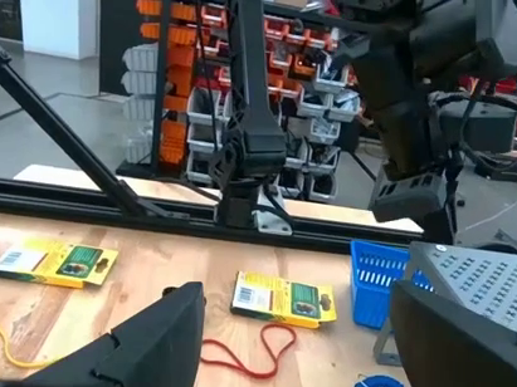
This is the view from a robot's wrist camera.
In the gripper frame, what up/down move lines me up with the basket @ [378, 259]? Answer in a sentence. The TCP, moving up or down in gripper coordinates to center on the basket @ [378, 259], needs to go 169mm down.
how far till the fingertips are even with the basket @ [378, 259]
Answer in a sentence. For the fingertips to be even with the basket @ [378, 259], the arm must advance 385mm.
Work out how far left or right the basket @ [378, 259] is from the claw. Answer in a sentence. The left/right displacement of the basket @ [378, 259] relative to the tool tip is 147mm right.
